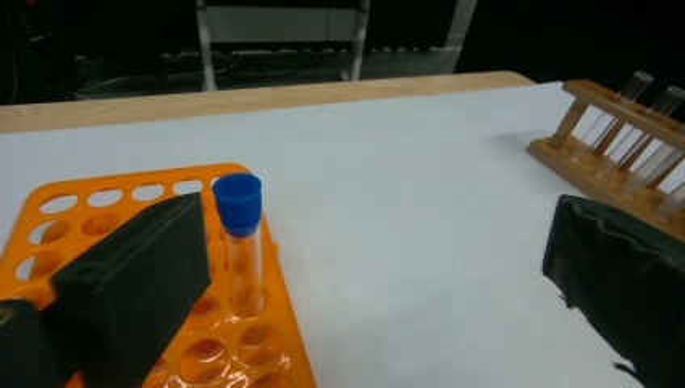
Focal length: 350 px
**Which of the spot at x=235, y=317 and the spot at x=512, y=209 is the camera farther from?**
spot at x=512, y=209

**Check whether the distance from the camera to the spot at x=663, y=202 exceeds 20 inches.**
no

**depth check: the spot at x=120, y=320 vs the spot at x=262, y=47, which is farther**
spot at x=262, y=47

